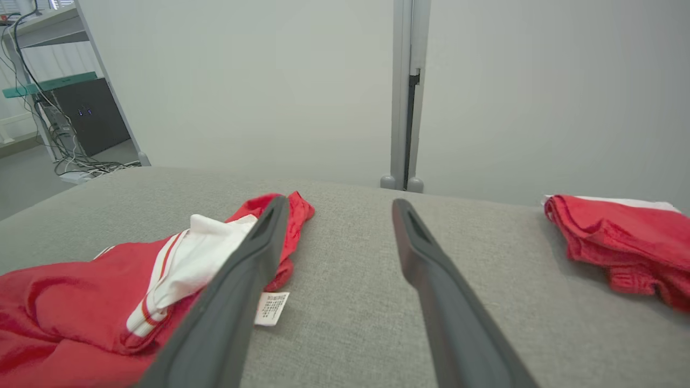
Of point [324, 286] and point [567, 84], point [567, 84] is higher.
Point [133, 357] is 2 cm above the work surface.
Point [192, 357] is 14 cm above the work surface.
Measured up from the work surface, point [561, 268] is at 0 cm.
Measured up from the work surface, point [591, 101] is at 9 cm.
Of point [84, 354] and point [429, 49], point [84, 354] is lower.
